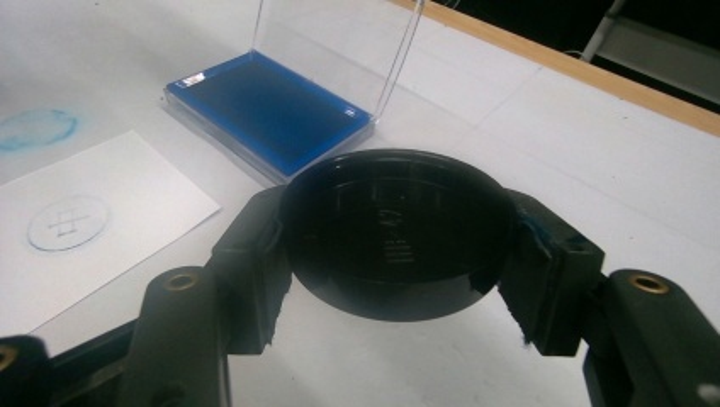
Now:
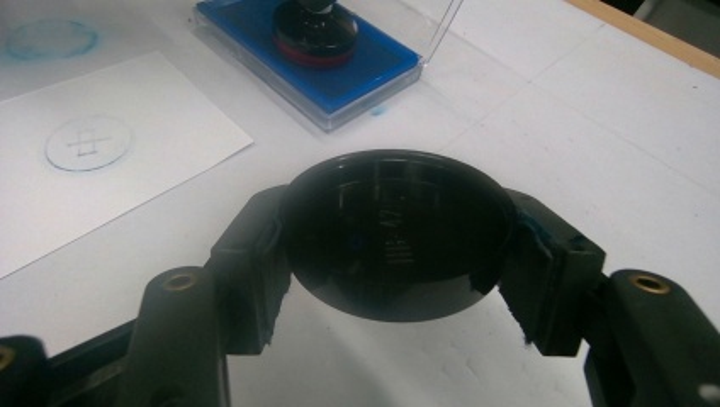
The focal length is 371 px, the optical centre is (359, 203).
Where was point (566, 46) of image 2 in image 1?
[507, 90]
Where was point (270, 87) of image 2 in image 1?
[236, 154]
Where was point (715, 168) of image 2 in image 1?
[646, 191]
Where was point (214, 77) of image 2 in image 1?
[185, 149]
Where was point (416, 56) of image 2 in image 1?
[368, 115]
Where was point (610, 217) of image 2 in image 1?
hidden
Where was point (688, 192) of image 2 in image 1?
[623, 216]
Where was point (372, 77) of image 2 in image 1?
[327, 138]
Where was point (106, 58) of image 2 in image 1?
[84, 141]
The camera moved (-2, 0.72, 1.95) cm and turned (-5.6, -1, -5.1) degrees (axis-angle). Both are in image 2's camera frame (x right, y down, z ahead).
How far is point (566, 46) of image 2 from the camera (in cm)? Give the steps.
Same point in image 1: (507, 90)
Lens distortion: small
With the camera's turn undone = (507, 90) rotated by (5.6, 1, 5.1) degrees = (531, 63)
Disparity in x = 531 - 566 = -35 px
Pixels from centre = 531 - 359 = 172 px
Depth = (focal length * move right - pixels from centre * move ahead) / disparity = (371 * (-2) - 172 * 1.95) / (-35) = (-742 - 335.4) / (-35) = -1077.4 / (-35) = 30.8 cm
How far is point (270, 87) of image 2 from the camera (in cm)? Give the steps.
Same point in image 1: (236, 154)
Lens distortion: small
With the camera's turn undone = (236, 154) rotated by (5.6, 1, 5.1) degrees = (247, 106)
Disparity in x = 247 - 270 = -23 px
Pixels from centre = 247 - 359 = -112 px
Depth = (focal length * move right - pixels from centre * move ahead) / disparity = (371 * (-2) - (-112) * 1.95) / (-23) = (-742 - (-218.4)) / (-23) = -523.6 / (-23) = 22.8 cm
